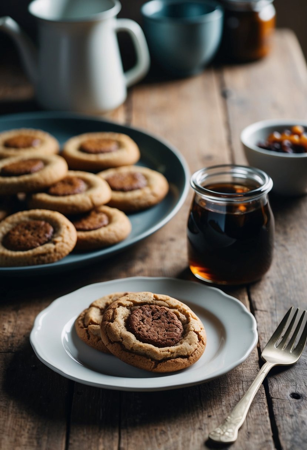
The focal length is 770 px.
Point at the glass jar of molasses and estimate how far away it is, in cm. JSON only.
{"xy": [230, 225], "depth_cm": 61.3}
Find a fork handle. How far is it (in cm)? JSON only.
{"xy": [239, 410], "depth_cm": 51.9}
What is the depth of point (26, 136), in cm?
82.9
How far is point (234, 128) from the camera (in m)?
0.944
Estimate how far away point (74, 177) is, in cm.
74.0
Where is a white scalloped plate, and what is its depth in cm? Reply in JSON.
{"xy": [123, 376], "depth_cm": 54.6}
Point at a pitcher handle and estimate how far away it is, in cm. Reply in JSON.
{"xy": [138, 47], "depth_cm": 97.2}
